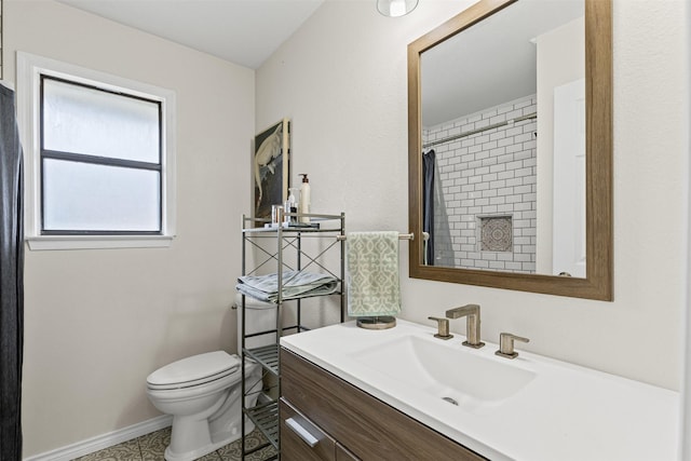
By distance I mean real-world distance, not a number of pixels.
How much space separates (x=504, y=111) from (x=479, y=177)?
0.22m

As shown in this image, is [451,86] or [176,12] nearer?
[451,86]

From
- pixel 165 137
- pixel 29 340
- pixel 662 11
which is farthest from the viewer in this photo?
pixel 165 137

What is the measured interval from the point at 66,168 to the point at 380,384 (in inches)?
86.3

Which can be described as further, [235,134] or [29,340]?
[235,134]

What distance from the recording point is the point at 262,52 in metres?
2.36

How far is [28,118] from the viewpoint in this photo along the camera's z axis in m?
1.80

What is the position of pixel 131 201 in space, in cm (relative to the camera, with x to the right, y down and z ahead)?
(-139, -19, 218)

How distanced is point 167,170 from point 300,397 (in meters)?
1.79

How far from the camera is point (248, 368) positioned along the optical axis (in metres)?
2.01

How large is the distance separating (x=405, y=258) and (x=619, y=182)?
0.75 m

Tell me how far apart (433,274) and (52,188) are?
7.04 ft

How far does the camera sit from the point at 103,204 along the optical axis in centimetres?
208

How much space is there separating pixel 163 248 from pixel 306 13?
66.8 inches

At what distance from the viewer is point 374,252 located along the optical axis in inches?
53.1

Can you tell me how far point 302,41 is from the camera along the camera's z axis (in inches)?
80.7

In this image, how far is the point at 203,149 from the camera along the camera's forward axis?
237 centimetres

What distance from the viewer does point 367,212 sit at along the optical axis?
1594 mm

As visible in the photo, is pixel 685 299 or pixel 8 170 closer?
pixel 685 299

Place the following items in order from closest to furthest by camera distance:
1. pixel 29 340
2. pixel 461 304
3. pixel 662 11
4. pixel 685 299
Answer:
pixel 685 299, pixel 662 11, pixel 461 304, pixel 29 340

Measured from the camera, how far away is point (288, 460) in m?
1.16

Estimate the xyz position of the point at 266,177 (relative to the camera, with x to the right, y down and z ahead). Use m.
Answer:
(-0.56, -0.37, 2.39)

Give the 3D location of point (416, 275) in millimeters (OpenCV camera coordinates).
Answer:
(283, 182, 1349)
